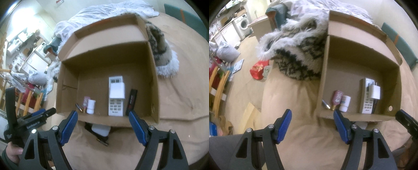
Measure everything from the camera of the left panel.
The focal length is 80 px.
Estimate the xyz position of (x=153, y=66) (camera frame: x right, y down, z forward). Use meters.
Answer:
(0.100, -0.050, 0.134)

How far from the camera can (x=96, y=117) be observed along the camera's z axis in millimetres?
219

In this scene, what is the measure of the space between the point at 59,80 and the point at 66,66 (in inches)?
2.44

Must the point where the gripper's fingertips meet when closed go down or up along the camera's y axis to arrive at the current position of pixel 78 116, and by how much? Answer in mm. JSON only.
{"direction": "down", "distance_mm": 37}

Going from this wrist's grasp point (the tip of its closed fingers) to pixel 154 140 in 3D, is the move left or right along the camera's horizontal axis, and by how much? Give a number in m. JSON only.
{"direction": "right", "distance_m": 0.043}

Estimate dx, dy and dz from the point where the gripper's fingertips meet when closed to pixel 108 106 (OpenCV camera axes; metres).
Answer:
(0.012, 0.013, 0.130)

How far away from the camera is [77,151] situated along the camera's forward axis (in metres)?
0.217

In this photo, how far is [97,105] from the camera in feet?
0.900

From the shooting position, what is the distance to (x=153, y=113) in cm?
15.3

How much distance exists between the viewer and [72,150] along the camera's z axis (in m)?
0.224

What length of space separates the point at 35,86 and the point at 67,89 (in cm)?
199.0

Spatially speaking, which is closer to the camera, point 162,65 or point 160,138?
point 160,138

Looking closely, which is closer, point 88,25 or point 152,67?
point 152,67

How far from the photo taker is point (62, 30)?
0.422 meters

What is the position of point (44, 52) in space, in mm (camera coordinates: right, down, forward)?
(-2055, -1326, 1984)

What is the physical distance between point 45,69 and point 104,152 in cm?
291.3

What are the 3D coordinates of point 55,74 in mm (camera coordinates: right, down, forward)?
(-241, -79, 344)

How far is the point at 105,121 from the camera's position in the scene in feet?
0.585

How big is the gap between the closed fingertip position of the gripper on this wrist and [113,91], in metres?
0.093

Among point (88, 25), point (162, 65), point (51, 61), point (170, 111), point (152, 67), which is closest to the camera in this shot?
point (152, 67)

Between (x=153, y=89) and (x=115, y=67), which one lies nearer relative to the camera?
(x=153, y=89)

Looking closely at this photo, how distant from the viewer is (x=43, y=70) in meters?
2.066

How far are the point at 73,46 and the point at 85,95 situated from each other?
0.709 ft

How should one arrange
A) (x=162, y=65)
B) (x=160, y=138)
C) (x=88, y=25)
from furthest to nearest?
(x=88, y=25)
(x=162, y=65)
(x=160, y=138)

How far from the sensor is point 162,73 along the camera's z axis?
0.214m

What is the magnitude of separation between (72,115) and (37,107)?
1527 millimetres

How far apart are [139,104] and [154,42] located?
234 millimetres
